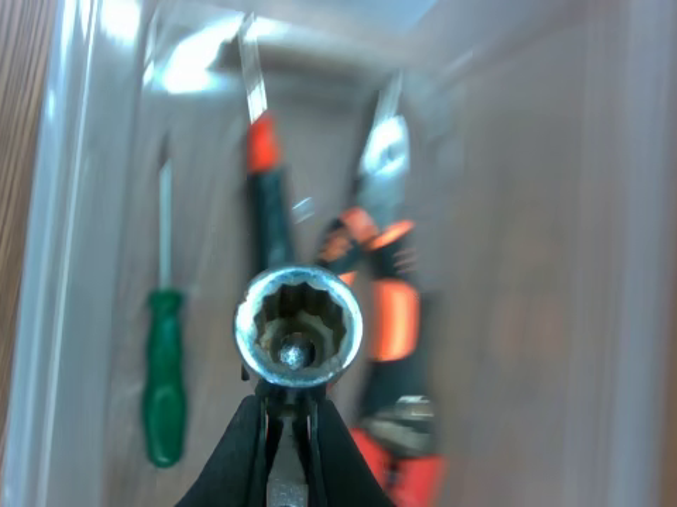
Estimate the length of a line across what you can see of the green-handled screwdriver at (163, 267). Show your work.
Physical size ≈ 14.1 cm
Endpoints: (163, 142), (163, 466)
Apparent size = 466 - 142 = 324 px
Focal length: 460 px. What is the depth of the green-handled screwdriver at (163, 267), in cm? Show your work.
Distance = focal length * physical size / apparent size = 460 * 14.1 / 324 = 20.0 cm
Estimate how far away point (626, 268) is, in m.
0.284
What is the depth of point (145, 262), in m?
0.203
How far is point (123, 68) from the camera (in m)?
0.201
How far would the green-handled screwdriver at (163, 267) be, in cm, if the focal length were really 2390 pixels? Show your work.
Distance = focal length * physical size / apparent size = 2390 * 14.1 / 324 = 104.0 cm
